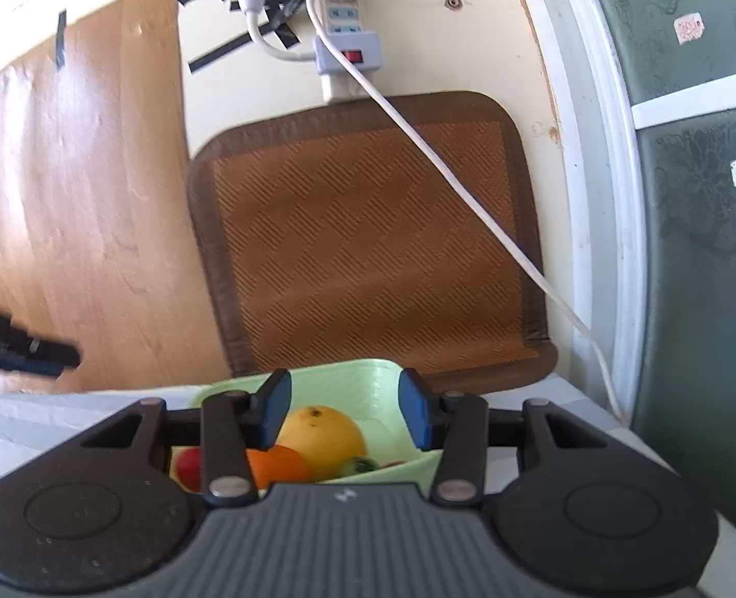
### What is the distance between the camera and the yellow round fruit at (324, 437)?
21.3 centimeters

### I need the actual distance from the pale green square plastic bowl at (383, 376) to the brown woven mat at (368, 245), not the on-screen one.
15.4 centimeters

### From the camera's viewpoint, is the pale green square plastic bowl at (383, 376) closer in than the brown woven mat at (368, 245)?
yes

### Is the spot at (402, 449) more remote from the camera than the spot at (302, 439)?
yes

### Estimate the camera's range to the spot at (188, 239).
41.8 centimeters

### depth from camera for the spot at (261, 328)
42.8 centimeters

